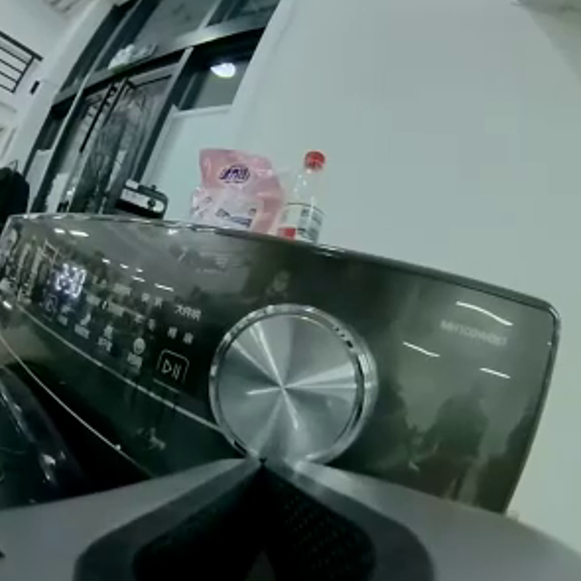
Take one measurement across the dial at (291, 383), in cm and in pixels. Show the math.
Actual span ≈ 6.2 cm
Edge pixels: (209, 383), (375, 383)
Apparent span = 375 - 209 = 166 px
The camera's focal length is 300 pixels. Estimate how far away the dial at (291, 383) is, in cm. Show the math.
Depth = focal length · actual span / apparent span = 300 · 6.2 / 166 = 11.2 cm
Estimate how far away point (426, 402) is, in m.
0.103
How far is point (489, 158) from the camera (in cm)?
73.6
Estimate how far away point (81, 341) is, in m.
0.173
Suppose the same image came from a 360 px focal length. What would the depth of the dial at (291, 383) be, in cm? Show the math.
Depth = focal length · actual span / apparent span = 360 · 6.2 / 166 = 13.4 cm
